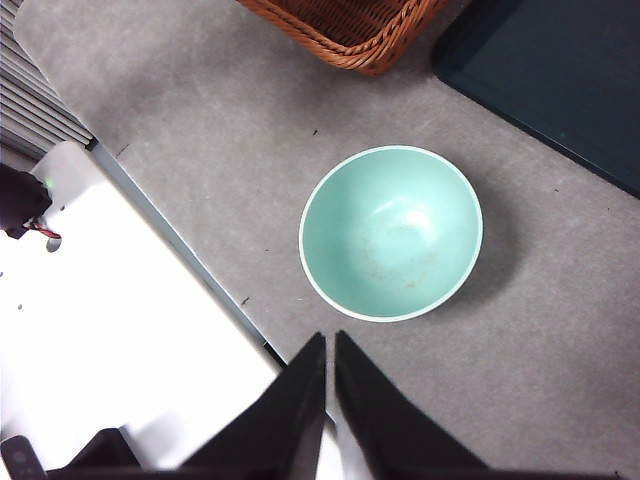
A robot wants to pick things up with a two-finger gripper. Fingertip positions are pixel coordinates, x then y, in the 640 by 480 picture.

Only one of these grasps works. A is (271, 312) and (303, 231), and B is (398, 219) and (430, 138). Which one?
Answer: B

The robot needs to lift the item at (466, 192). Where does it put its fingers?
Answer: [[425, 219], [481, 186]]

